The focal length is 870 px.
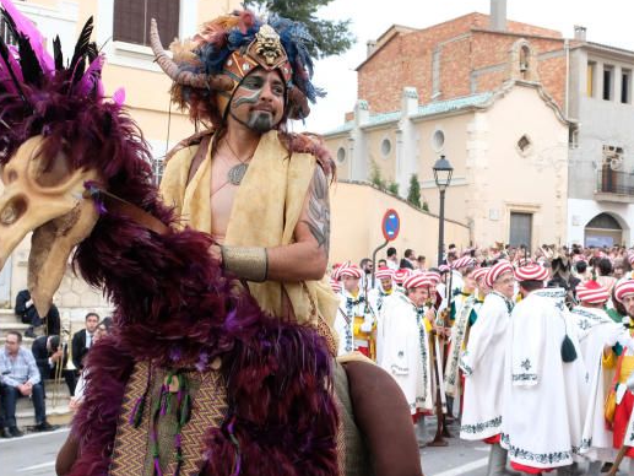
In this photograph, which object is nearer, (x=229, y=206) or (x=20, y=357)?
(x=229, y=206)

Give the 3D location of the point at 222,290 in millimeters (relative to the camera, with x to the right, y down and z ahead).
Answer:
(-271, 152, 2552)

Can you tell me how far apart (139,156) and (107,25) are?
16.2m

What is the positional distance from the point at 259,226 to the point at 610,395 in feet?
18.1

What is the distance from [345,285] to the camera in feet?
38.0

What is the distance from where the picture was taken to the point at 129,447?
2.53m

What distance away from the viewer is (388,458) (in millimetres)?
2608

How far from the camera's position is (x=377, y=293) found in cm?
1174

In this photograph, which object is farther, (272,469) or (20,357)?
(20,357)

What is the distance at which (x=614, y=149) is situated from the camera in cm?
3933

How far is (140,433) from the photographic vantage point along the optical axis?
2.54 meters

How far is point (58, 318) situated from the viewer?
42.6ft

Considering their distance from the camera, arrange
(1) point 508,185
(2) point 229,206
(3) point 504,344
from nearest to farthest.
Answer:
1. (2) point 229,206
2. (3) point 504,344
3. (1) point 508,185

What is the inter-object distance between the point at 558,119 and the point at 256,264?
3592 centimetres

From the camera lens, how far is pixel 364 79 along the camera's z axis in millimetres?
46954

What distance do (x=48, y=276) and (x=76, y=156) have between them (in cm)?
32

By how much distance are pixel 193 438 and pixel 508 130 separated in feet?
112

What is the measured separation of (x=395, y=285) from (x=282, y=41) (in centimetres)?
876

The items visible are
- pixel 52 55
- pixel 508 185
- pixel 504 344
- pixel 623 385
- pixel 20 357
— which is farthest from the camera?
pixel 508 185

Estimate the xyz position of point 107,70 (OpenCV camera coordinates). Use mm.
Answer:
(-3898, -3133, 16757)

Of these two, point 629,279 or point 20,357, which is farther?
point 20,357

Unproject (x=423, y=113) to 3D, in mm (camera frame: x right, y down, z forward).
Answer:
(4561, -5301, 36714)

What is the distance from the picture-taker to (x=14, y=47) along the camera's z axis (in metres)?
2.36
